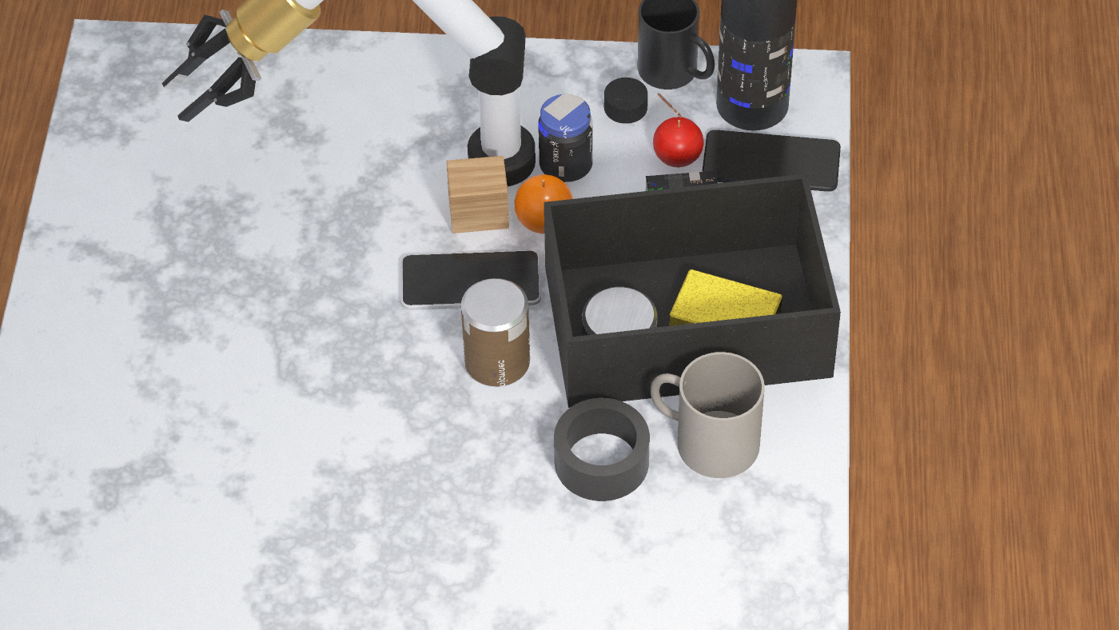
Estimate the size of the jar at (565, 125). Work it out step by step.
Physical size ≈ 10.5 cm
Endpoints: (565, 94), (565, 181)
Size in the image = 181 - 94 = 87 px
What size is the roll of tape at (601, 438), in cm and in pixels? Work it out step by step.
Physical size ≈ 11.4 cm
Endpoints: (601, 398), (601, 500)
Size in the image = 500 - 398 = 102 px
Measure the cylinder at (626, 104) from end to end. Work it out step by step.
Physical size ≈ 5.8 cm
Endpoints: (626, 77), (626, 123)
Size in the image = 123 - 77 = 46 px
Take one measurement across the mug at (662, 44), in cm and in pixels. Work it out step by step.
Physical size ≈ 8.6 cm
Endpoints: (638, 44), (707, 44)
Size in the image = 707 - 638 = 69 px
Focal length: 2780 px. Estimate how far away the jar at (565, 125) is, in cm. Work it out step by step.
Distance from the camera = focal length · physical size / size in the image = 2780 · 10.5 / 87 = 335.5 cm
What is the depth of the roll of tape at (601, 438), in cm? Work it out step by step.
Distance from the camera = focal length · physical size / size in the image = 2780 · 11.4 / 102 = 310.7 cm
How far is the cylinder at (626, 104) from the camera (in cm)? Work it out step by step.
Distance from the camera = focal length · physical size / size in the image = 2780 · 5.8 / 46 = 350.5 cm
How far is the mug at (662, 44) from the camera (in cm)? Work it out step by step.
Distance from the camera = focal length · physical size / size in the image = 2780 · 8.6 / 69 = 346.5 cm
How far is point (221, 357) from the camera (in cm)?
314.5
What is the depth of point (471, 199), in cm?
320.7
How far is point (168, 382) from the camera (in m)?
3.12
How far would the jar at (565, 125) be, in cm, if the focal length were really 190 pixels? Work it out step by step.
Distance from the camera = focal length · physical size / size in the image = 190 · 10.5 / 87 = 22.9 cm
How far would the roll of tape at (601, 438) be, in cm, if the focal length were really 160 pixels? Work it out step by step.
Distance from the camera = focal length · physical size / size in the image = 160 · 11.4 / 102 = 17.9 cm
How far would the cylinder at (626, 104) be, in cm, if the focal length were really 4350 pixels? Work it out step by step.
Distance from the camera = focal length · physical size / size in the image = 4350 · 5.8 / 46 = 548.5 cm
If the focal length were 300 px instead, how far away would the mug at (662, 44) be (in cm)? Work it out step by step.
Distance from the camera = focal length · physical size / size in the image = 300 · 8.6 / 69 = 37.4 cm
